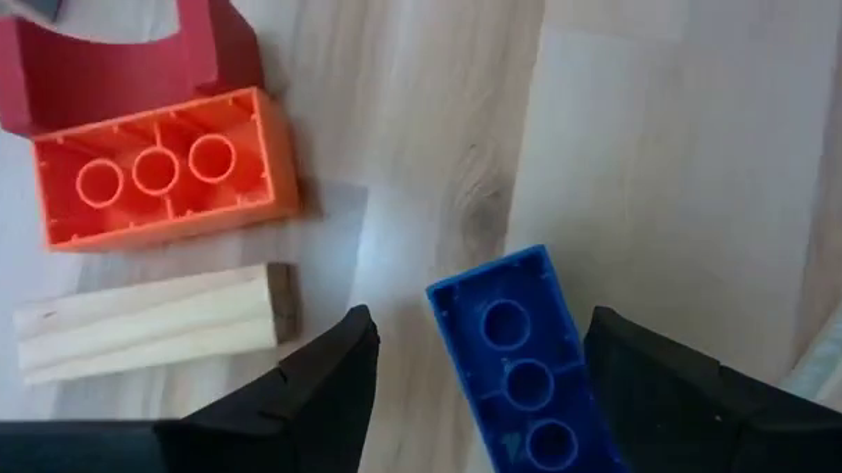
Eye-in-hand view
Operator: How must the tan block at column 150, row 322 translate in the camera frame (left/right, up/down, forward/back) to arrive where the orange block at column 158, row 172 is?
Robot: right 0.003 meters; up 0.041 meters; back 0.002 meters
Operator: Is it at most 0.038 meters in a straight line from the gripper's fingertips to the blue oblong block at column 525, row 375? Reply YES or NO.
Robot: YES
